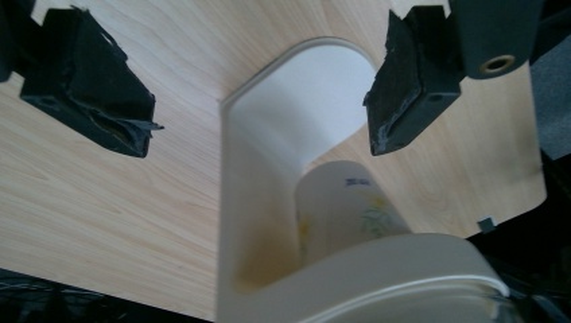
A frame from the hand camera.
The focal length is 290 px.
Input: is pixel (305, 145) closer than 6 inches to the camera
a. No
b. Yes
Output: a.
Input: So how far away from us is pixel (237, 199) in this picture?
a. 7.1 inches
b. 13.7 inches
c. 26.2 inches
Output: a.
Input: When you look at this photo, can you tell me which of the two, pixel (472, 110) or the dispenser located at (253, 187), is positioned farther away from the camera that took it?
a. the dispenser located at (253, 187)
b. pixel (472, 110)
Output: b.
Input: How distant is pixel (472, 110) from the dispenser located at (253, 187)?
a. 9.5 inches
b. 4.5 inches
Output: a.
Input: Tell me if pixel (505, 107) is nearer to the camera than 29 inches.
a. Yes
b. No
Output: a.
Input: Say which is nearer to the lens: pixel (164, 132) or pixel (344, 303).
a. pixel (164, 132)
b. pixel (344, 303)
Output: b.
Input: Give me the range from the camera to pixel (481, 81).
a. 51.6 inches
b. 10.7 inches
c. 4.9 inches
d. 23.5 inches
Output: b.
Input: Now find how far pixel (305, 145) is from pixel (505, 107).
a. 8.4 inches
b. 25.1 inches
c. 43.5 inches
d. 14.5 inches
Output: a.
